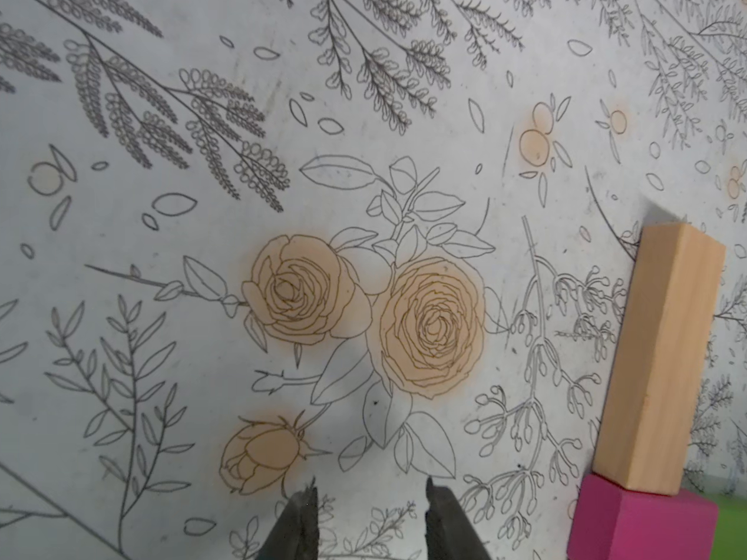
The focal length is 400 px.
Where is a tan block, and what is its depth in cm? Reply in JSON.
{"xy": [674, 284], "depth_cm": 13.6}
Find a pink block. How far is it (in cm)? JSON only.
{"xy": [639, 534], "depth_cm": 13.4}
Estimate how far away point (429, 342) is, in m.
0.115
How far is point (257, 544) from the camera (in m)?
0.098
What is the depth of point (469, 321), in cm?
12.1
